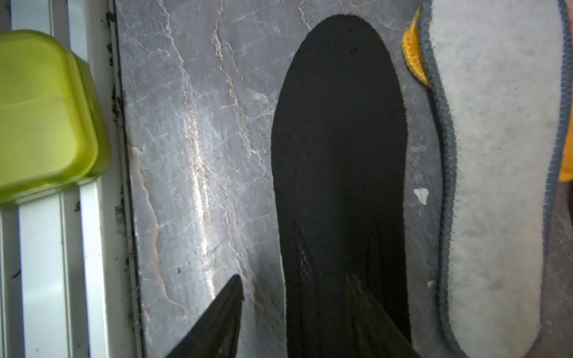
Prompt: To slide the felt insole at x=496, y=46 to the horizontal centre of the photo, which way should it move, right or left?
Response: Left.

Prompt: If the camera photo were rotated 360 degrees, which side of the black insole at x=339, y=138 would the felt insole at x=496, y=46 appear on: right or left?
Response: Right.

